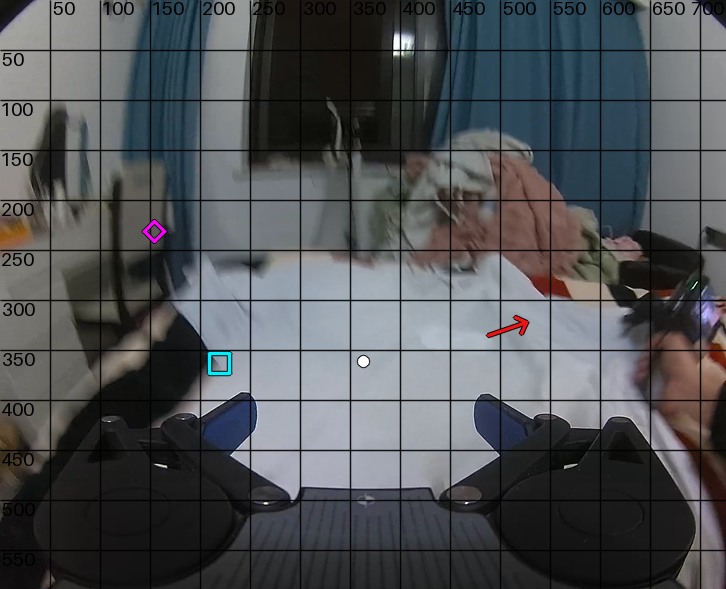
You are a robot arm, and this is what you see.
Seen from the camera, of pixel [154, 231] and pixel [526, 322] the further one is pixel [154, 231].
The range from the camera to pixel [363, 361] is 37.4 centimeters.
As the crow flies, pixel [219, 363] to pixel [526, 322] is 40.5 centimeters.
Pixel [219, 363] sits 35.3 centimeters from the camera.
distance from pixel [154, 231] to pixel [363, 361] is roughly 128.0 centimeters
